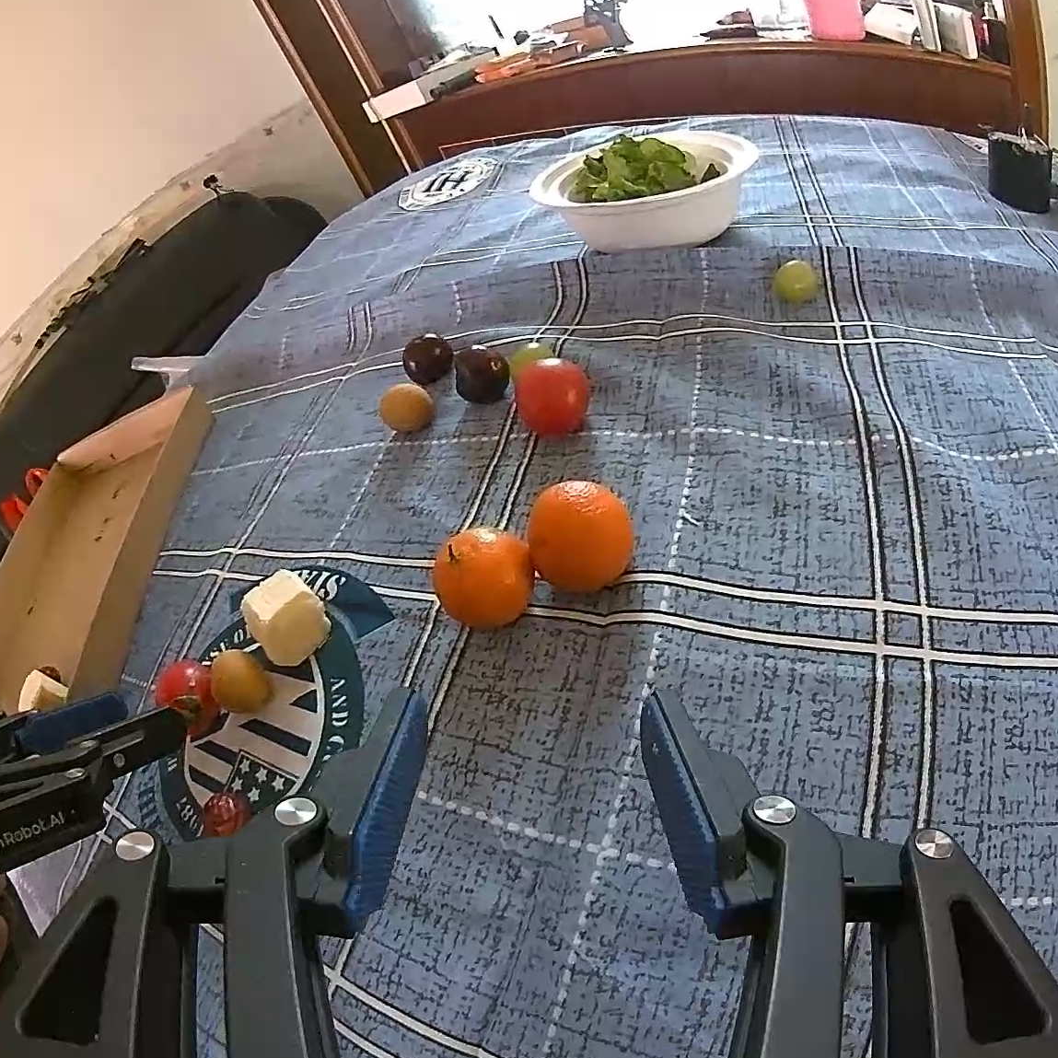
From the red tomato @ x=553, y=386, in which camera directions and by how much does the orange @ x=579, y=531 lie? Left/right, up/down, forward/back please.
right 0.2 inches / down 2.5 inches / back 2.1 inches
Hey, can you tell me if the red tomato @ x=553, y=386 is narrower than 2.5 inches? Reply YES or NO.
YES
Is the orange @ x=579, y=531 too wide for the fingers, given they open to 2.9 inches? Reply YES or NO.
NO
